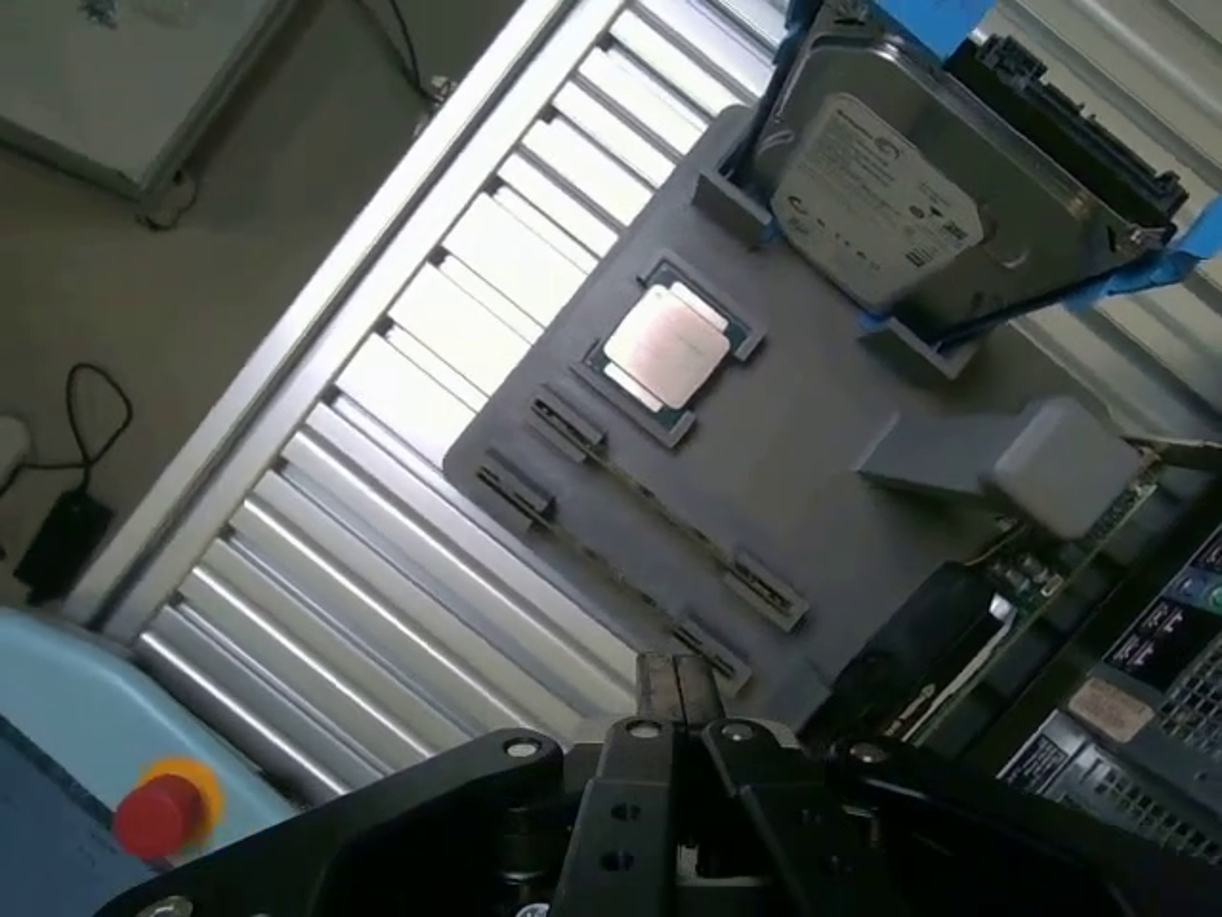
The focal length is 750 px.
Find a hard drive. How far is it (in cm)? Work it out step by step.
Pixel: (951, 191)
Edges: (798, 55), (1073, 287)
Span in the image = √((1073 - 798)² + (287 - 55)²) = 360 px
Actual span ≈ 9.9 cm
Depth = focal length × actual span / span in the image = 750 × 9.9 / 360 = 20.6 cm
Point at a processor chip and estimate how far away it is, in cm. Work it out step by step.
Pixel: (669, 344)
Edges: (631, 392), (702, 302)
Span in the image = √((702 - 631)² + (392 - 302)²) = 115 px
Actual span ≈ 4.8 cm
Depth = focal length × actual span / span in the image = 750 × 4.8 / 115 = 31.3 cm
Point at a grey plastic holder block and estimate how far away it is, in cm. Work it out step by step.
Pixel: (757, 476)
Edges: (610, 627), (858, 321)
Span in the image = √((858 - 610)² + (627 - 321)²) = 394 px
Actual span ≈ 17.3 cm
Depth = focal length × actual span / span in the image = 750 × 17.3 / 394 = 32.9 cm
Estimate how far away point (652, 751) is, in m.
0.104
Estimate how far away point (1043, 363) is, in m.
0.323
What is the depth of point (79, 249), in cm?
119.9
